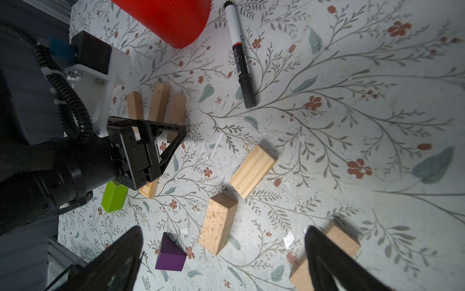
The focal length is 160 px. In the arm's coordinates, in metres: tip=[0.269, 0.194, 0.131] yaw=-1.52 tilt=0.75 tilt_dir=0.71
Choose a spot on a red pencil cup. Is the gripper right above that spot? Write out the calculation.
Red pencil cup: pixel (176, 19)
Where the gripper would land: (271, 195)
Error right in the image: about -0.113 m
Error up in the image: about 0.228 m
Image right, in the arm's axes = (cos(yaw), sin(yaw)) = (cos(-1.52), sin(-1.52)) = (0.051, -0.999)
Image up, in the arm's axes = (-sin(yaw), cos(yaw)) = (0.999, 0.051)
Move = error right * image right + error up * image up = -0.113 * (0.051, -0.999) + 0.228 * (0.999, 0.051) = (0.222, 0.125) m
Target = tip + move = (0.269, 0.194) + (0.222, 0.125) = (0.491, 0.319) m
Length of the move = sqrt(0.222^2 + 0.125^2) = 0.255 m
Lined up (within 0.02 m)? 0.255 >= 0.02, so no
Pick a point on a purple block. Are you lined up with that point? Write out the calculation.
Purple block: pixel (172, 256)
Where the gripper would land: (271, 195)
Error right in the image: about -0.151 m
Error up in the image: about -0.095 m
Image right, in the arm's axes = (cos(yaw), sin(yaw)) = (cos(-1.52), sin(-1.52)) = (0.051, -0.999)
Image up, in the arm's axes = (-sin(yaw), cos(yaw)) = (0.999, 0.051)
Move = error right * image right + error up * image up = -0.151 * (0.051, -0.999) + (-0.095) * (0.999, 0.051) = (-0.103, 0.146) m
Target = tip + move = (0.269, 0.194) + (-0.103, 0.146) = (0.166, 0.340) m
Length of the move = sqrt((-0.103)^2 + 0.146^2) = 0.179 m
Lined up (within 0.02 m)? 0.179 >= 0.02, so no
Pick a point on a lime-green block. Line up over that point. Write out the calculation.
Lime-green block: pixel (115, 193)
Where the gripper would land: (271, 195)
Error right in the image: about -0.298 m
Error up in the image: about -0.019 m
Image right, in the arm's axes = (cos(yaw), sin(yaw)) = (cos(-1.52), sin(-1.52)) = (0.051, -0.999)
Image up, in the arm's axes = (-sin(yaw), cos(yaw)) = (0.999, 0.051)
Move = error right * image right + error up * image up = -0.298 * (0.051, -0.999) + (-0.019) * (0.999, 0.051) = (-0.034, 0.297) m
Target = tip + move = (0.269, 0.194) + (-0.034, 0.297) = (0.235, 0.491) m
Length of the move = sqrt((-0.034)^2 + 0.297^2) = 0.299 m
Lined up before moving (within 0.02 m)? 0.299 >= 0.02, so no
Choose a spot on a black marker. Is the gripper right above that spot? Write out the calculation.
Black marker: pixel (239, 55)
Where the gripper would land: (271, 195)
Error right in the image: about -0.030 m
Error up in the image: about 0.169 m
Image right, in the arm's axes = (cos(yaw), sin(yaw)) = (cos(-1.52), sin(-1.52)) = (0.051, -0.999)
Image up, in the arm's axes = (-sin(yaw), cos(yaw)) = (0.999, 0.051)
Move = error right * image right + error up * image up = -0.030 * (0.051, -0.999) + 0.169 * (0.999, 0.051) = (0.167, 0.039) m
Target = tip + move = (0.269, 0.194) + (0.167, 0.039) = (0.436, 0.233) m
Length of the move = sqrt(0.167^2 + 0.039^2) = 0.171 m
Lined up (within 0.02 m)? 0.171 >= 0.02, so no
